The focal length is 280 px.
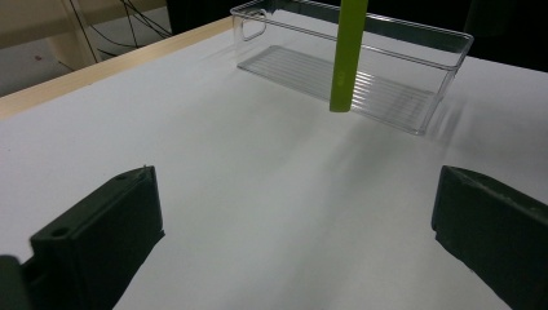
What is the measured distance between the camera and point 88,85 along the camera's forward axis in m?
0.344

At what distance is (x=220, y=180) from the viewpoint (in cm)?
24.0

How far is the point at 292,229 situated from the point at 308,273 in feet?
0.112

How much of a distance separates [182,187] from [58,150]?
131 mm

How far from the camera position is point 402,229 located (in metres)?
0.212

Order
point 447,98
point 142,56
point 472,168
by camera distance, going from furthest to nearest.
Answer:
1. point 142,56
2. point 447,98
3. point 472,168

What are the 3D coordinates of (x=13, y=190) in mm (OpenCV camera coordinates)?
(-208, 28, 223)

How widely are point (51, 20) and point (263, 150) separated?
1607 mm

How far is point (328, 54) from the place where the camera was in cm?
32.1

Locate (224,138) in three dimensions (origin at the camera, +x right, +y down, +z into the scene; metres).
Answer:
(-0.050, -0.016, 0.279)

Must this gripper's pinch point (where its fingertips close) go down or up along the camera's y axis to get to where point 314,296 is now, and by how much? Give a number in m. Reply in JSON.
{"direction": "down", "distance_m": 0.080}

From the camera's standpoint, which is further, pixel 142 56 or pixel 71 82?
pixel 142 56

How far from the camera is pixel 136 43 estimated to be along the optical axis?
1.671 meters

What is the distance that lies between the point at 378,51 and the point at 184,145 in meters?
0.207

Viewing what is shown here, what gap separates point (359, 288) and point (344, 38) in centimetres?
15.6

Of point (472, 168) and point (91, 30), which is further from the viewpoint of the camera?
point (91, 30)

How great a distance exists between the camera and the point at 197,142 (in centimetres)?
27.3

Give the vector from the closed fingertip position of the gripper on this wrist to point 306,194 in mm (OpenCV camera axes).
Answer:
(18, 25, 119)

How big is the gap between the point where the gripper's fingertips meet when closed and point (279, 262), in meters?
0.100

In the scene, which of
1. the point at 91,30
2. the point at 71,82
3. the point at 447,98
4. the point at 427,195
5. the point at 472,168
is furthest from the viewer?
the point at 91,30

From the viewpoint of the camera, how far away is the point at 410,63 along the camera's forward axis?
27.0 centimetres

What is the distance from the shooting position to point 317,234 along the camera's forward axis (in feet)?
0.675

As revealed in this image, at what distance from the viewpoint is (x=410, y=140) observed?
0.287m

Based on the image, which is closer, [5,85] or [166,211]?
[166,211]

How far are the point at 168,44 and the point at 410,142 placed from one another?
405 mm

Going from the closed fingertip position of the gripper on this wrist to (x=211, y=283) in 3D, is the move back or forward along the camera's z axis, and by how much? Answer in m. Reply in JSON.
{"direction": "forward", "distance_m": 0.063}

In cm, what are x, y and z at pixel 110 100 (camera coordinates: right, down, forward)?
(-18.9, -6.4, 32.2)
